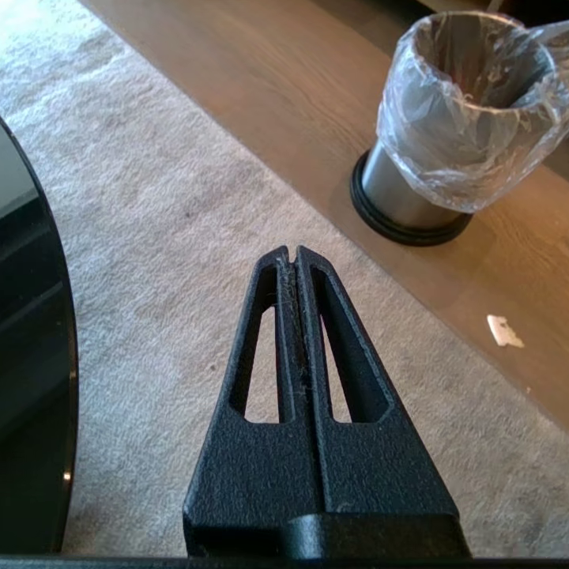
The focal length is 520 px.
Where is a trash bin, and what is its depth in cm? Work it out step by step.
Position in the image: (452, 126)
Edges: (404, 35), (533, 168)
Size in the image = sqrt((533 - 404)^2 + (168 - 35)^2) = 185 px
Real size ≈ 24.6 cm
Depth = focal length * real size / size in the image = 520 * 24.6 / 185 = 69.1 cm
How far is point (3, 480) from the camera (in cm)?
29.7
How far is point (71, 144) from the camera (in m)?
0.967
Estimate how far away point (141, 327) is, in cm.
80.8
